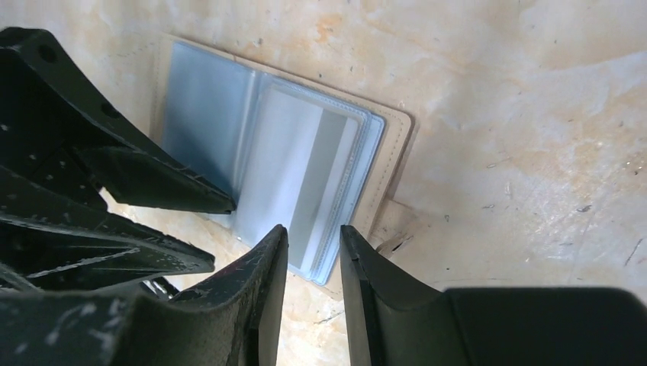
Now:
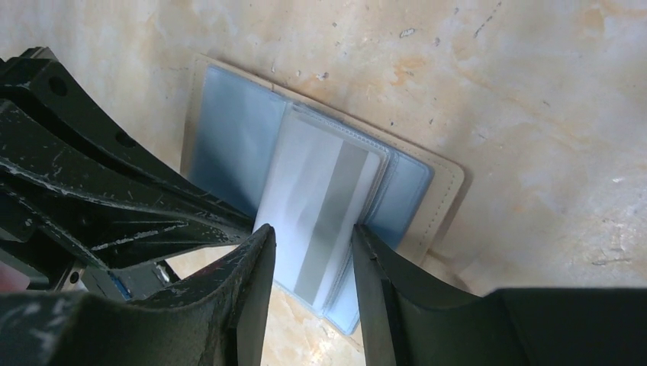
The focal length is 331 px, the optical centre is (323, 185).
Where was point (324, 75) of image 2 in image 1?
[259, 41]
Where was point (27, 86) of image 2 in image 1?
moved
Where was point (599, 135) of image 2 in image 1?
[477, 60]
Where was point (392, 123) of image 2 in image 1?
[320, 75]
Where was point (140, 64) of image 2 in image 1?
[87, 55]
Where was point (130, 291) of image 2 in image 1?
hidden
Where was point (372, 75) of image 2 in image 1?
[299, 35]
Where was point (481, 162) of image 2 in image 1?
[395, 97]
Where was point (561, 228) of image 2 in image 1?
[461, 142]
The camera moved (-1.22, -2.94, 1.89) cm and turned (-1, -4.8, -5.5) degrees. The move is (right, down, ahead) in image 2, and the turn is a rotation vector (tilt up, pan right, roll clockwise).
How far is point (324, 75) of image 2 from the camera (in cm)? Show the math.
In image 1: (259, 41)
Lens distortion: small
With the camera's turn undone = (259, 41) rotated by (1, 4.8, 5.5) degrees = (301, 32)
Disparity in y = 32 - 75 = -43 px
Pixels from centre = 32 - 185 = -153 px
Depth = (focal length · move down - pixels from centre · move ahead) / disparity = (331 · (-2.94) - (-153) · 1.89) / (-43) = (-973.14 - (-289.17)) / (-43) = -683.97 / (-43) = 15.9 cm
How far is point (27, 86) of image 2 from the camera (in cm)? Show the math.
In image 1: it moved, so can't triangulate
Depth by eye ≈ 12.3 cm
